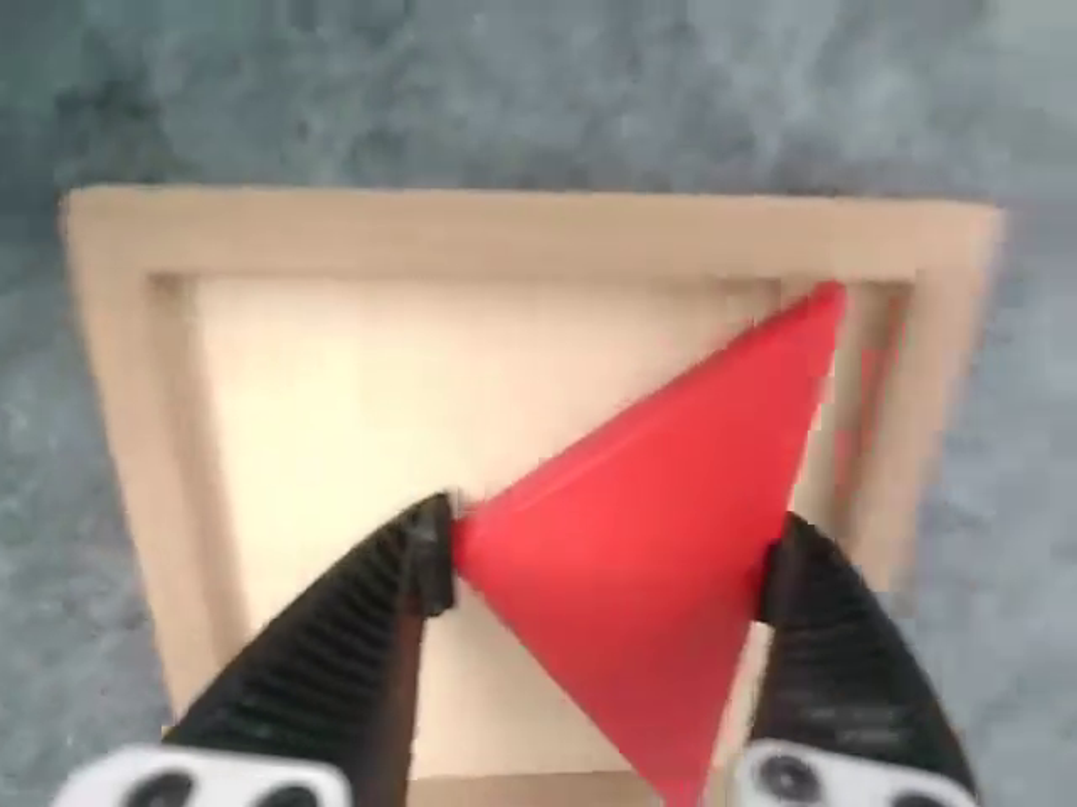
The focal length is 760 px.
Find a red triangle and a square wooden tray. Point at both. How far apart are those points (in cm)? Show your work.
Red triangle: pixel (618, 559), depth ≈ 12.5 cm
Square wooden tray: pixel (315, 360), depth ≈ 11.9 cm
Offset in the image plane ≈ 5.8 cm
Depth offset = 12.5 - 11.9 = 0.6 cm
Distance = sqrt(offset in the image plane^2 + depth offset^2) = sqrt(5.8^2 + 0.6^2) = 5.8 cm
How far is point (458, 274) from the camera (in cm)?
10.8
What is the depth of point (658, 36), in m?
0.106
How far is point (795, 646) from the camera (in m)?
0.095
